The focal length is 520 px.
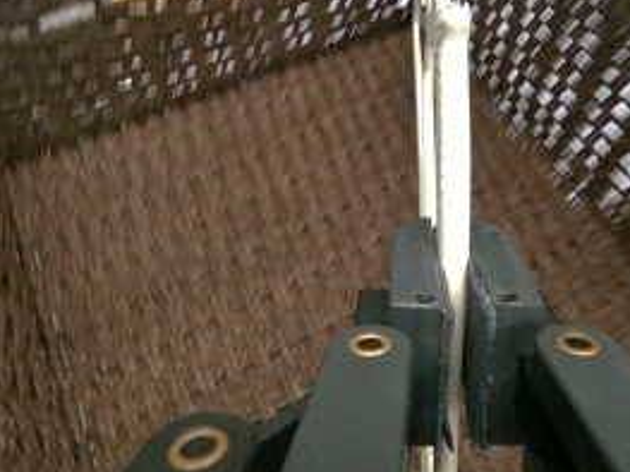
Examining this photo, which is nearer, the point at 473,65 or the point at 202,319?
the point at 202,319

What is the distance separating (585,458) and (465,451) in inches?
6.70

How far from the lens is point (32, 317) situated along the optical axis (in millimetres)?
247

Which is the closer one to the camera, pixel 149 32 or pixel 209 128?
pixel 149 32

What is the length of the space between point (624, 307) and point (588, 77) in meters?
0.107

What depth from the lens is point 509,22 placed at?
0.247 metres

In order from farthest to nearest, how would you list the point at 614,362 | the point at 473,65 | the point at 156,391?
the point at 473,65 > the point at 156,391 > the point at 614,362

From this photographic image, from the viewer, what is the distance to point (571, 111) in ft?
0.762

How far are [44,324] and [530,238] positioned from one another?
0.231 metres

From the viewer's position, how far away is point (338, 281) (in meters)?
0.249

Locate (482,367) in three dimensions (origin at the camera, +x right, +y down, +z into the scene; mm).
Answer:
(26, 20, 77)

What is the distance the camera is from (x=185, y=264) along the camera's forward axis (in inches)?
10.30

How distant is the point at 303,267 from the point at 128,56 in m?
0.140

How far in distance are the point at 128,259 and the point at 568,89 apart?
0.737ft

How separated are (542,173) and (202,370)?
19.7 cm

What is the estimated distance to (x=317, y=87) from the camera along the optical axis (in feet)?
1.011

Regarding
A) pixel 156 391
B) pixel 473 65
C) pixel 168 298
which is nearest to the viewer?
pixel 156 391

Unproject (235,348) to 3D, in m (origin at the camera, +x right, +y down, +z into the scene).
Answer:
(-0.034, 0.050, 0.239)

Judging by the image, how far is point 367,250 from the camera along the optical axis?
25.6 cm

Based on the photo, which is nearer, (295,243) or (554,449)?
(554,449)

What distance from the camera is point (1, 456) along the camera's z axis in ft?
0.588

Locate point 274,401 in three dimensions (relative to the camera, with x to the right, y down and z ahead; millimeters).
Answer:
(-16, 70, 225)

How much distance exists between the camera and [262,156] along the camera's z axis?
28.8cm
